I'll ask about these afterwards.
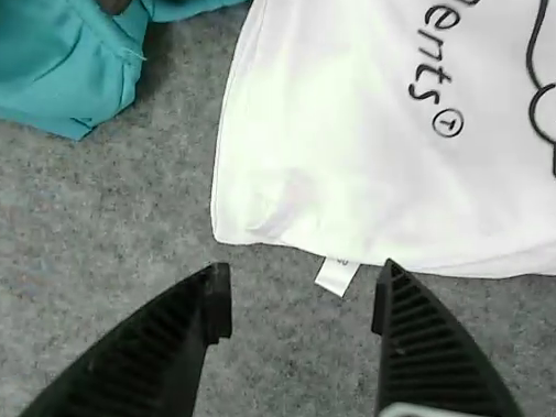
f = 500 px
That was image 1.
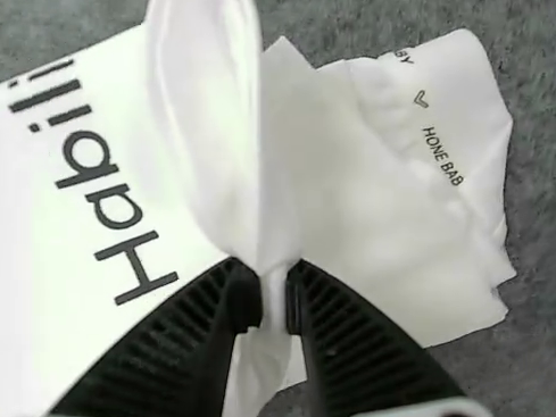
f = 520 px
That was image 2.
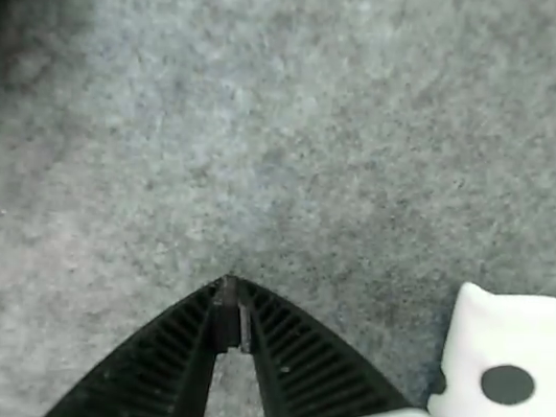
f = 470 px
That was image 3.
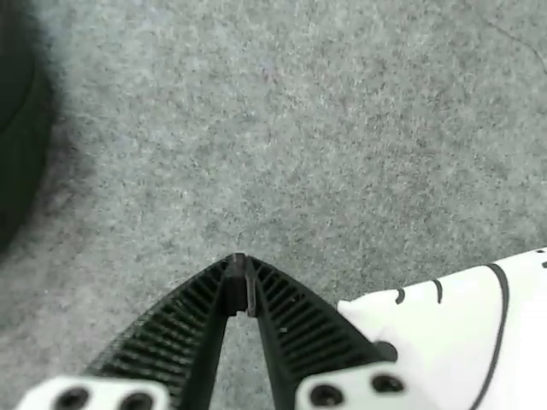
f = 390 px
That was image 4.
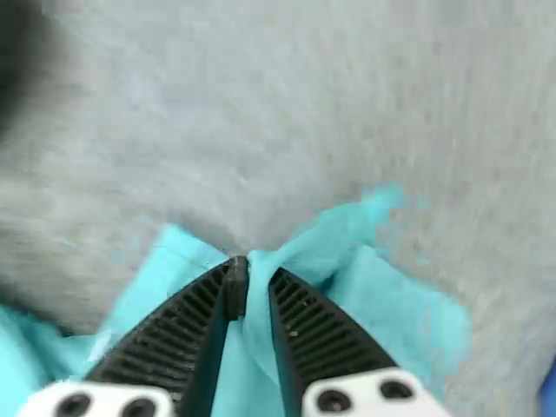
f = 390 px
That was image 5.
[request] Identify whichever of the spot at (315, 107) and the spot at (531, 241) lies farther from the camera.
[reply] That would be the spot at (531, 241).
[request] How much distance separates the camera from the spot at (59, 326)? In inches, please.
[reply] Roughly 8.5 inches from the viewpoint.
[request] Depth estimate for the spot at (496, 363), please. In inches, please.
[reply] That's 10.1 inches.
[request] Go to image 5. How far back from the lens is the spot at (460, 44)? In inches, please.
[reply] The spot at (460, 44) sits about 8.4 inches away.
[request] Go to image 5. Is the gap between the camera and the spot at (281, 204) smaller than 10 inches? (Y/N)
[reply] Y
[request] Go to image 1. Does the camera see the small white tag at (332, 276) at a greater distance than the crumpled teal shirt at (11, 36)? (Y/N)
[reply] Y
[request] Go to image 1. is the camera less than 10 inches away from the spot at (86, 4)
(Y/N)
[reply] Y
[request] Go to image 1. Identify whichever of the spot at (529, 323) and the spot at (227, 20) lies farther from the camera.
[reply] The spot at (529, 323) lies farther out.
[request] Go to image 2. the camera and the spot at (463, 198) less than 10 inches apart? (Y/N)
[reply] Y
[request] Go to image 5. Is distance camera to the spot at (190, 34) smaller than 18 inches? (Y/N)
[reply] Y
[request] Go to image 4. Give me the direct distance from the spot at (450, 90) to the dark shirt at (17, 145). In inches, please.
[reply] Best guess: 6.4 inches.
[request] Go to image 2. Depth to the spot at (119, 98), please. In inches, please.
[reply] I'd say 6.2 inches.
